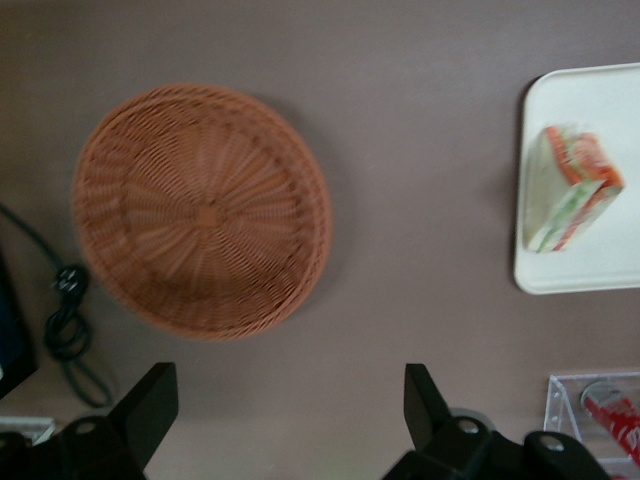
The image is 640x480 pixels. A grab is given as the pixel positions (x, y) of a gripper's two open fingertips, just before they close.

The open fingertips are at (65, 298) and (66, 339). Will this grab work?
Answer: No

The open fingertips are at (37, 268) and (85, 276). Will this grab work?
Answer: No

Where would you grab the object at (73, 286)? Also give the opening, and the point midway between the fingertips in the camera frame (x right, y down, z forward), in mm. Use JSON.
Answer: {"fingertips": [[47, 308], [86, 317]], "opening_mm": 54, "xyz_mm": [-351, 93, 529]}

